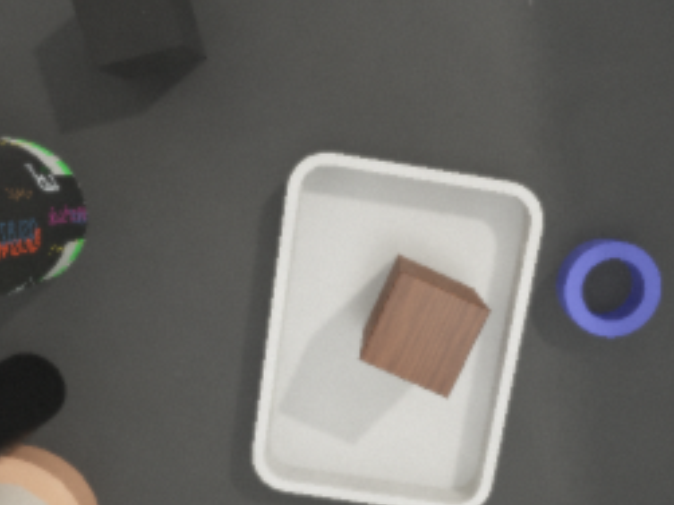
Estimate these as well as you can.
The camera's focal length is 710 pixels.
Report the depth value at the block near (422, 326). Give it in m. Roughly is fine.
0.31 meters.

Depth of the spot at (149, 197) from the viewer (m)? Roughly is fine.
0.38 meters.

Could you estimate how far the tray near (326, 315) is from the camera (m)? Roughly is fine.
0.37 meters.

